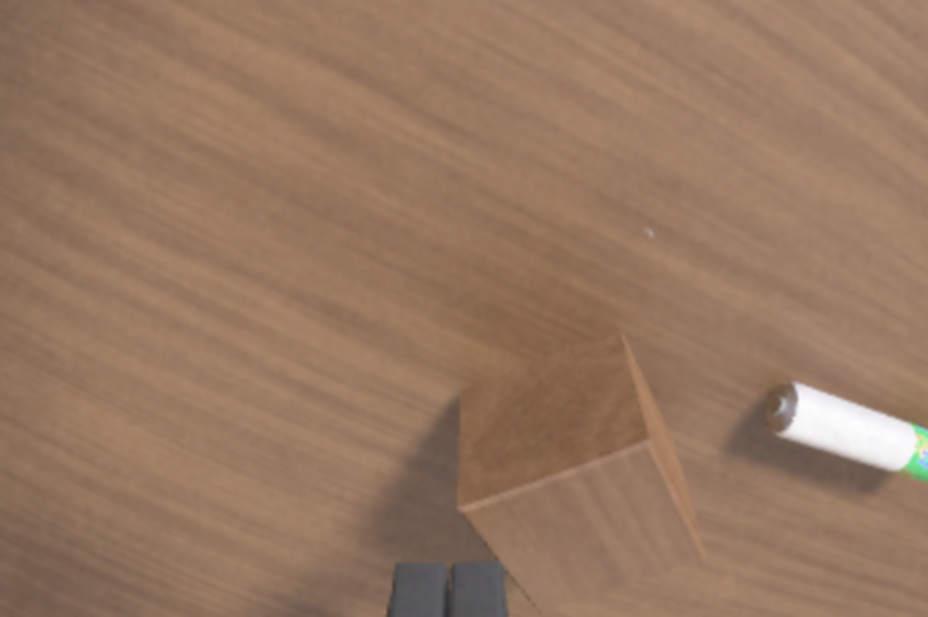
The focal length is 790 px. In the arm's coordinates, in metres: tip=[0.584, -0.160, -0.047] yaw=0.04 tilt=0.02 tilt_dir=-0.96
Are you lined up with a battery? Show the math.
Battery: at (856, 431)
Going straight down, the gripper lands at: (457, 441)
Offset right in the picture: about 0.075 m
Offset up in the picture: about 0.003 m
Picture right, in the arm's axes = (cos(yaw), sin(yaw)) = (cos(0.04), sin(0.04)) = (0.999, 0.040)
Picture up, in the arm's axes = (-sin(yaw), cos(yaw)) = (-0.040, 0.999)
Move = offset right * picture right + offset up * picture up = 0.075 * (0.999, 0.040) + 0.003 * (-0.040, 0.999) = (0.075, 0.006) m
New position = tip + move = (0.584, -0.160) + (0.075, 0.006) = (0.659, -0.154) m
Length of the move = sqrt(0.075^2 + 0.006^2) = 0.075 m
Lined up (within 0.02 m)? 0.075 >= 0.02, so no
